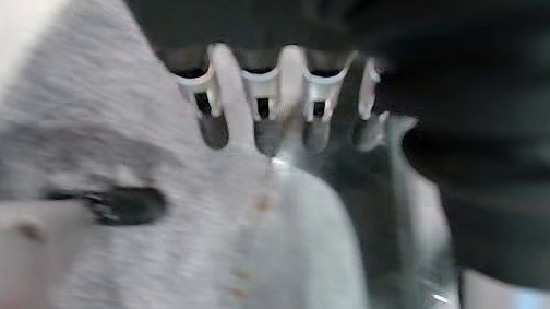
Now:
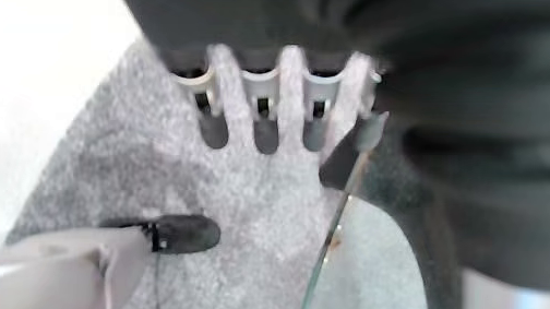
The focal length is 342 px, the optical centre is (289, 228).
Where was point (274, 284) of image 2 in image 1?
[229, 254]
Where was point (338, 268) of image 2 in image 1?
[273, 227]
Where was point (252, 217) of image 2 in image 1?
[205, 190]
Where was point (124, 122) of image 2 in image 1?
[66, 91]
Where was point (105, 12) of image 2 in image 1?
out of view
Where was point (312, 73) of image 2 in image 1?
on the gripper
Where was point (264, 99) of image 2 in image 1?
on the gripper
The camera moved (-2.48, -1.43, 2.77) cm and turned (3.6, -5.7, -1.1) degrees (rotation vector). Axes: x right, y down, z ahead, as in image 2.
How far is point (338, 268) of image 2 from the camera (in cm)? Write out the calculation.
Same point in image 1: (273, 227)
Lens distortion: small
Corrected for the turn = (273, 227) rotated by (-3.6, 5.7, 1.1) degrees = (307, 249)
Shift in x = 307 - 338 = -31 px
Pixels from centre = 307 - 289 = 18 px
Depth = (focal length * move right - pixels from centre * move ahead) / shift = (342 * (-2.48) - 18 * 2.77) / (-31) = (-848.16 - 49.86) / (-31) = -898.02 / (-31) = 29.0 cm
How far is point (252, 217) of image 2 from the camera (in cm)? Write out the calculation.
Same point in image 1: (205, 190)
Lens distortion: small
Corrected for the turn = (205, 190) rotated by (-3.6, 5.7, 1.1) degrees = (241, 211)
Shift in x = 241 - 252 = -11 px
Pixels from centre = 241 - 289 = -48 px
Depth = (focal length * move right - pixels from centre * move ahead) / shift = (342 * (-2.48) - (-48) * 2.77) / (-11) = (-848.16 - (-132.96)) / (-11) = -715.2 / (-11) = 65.0 cm
